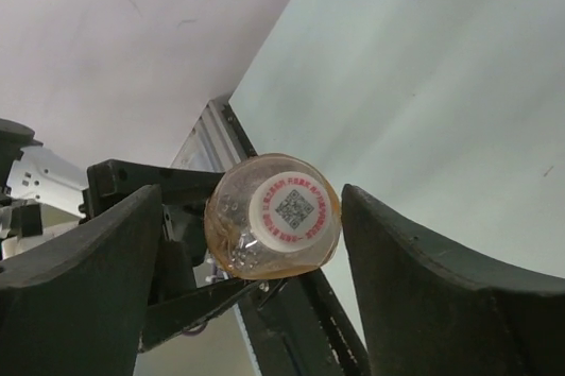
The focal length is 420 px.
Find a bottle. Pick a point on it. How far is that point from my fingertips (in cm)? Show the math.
Where the fingertips would meet: at (250, 193), depth ≈ 14.9 cm
Bottle: at (272, 211), depth ≈ 15.7 cm
Forward = object depth − fingertip depth = 15.7 − 14.9 = 0.8 cm
Right of the fingertips ≈ 0.8 cm
Down from the fingertips ≈ 0.8 cm
Distance = √(forward² + right² + down²) = √(0.8² + 0.8² + 0.8²) = 1.4 cm
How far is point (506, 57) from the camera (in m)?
0.374
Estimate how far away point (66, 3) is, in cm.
62.7
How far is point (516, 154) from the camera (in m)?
0.347
